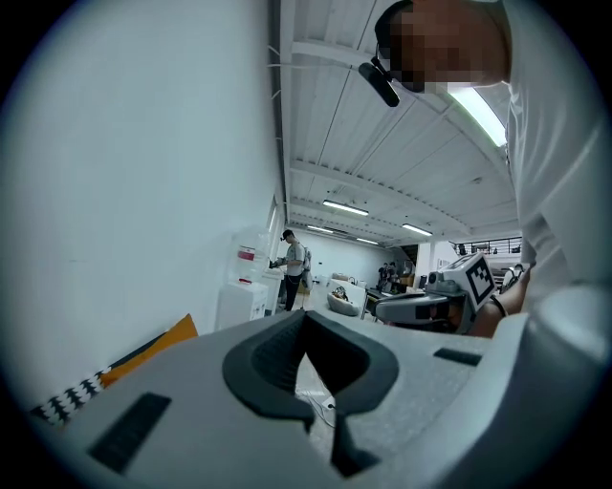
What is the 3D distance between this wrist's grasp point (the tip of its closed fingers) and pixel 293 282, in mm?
2579

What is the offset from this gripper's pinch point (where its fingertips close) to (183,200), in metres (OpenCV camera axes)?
(-0.617, -0.266, 0.467)

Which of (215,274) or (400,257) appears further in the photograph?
(400,257)

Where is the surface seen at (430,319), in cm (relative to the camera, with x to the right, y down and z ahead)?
(17.3, 10.7, 14.9)

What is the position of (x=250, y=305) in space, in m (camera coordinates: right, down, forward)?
(-0.453, 0.511, 1.082)

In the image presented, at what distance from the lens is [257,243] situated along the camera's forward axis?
1210 millimetres

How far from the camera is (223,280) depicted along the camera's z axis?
4.001ft

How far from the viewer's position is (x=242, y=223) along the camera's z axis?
1490 mm

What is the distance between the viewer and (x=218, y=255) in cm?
107.3

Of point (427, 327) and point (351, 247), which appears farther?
point (351, 247)

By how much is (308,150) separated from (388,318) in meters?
2.709

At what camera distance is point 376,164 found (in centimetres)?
223.4

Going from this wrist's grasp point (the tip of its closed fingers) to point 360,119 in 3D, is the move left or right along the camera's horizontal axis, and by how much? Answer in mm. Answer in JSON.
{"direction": "right", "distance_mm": 685}

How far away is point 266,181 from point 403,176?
8.098 ft

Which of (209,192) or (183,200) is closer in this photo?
(183,200)

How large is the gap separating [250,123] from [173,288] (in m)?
1.380

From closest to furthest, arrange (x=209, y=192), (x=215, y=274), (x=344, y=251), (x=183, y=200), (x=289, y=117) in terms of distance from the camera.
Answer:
(x=183, y=200), (x=209, y=192), (x=215, y=274), (x=289, y=117), (x=344, y=251)

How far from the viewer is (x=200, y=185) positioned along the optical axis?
2.242 ft

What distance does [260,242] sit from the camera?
1.224 m

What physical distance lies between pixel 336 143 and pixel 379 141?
2.155 ft

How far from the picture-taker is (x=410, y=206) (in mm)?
2874

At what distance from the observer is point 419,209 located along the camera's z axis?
287.0cm

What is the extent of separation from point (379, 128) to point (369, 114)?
0.857 feet

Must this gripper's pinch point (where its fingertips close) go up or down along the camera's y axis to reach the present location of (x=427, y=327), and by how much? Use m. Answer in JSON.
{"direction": "down", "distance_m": 0.072}

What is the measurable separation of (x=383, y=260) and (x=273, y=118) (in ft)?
16.007

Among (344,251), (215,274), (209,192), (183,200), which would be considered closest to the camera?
(183,200)

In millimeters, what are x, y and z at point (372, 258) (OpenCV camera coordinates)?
(2224, 524, 4545)
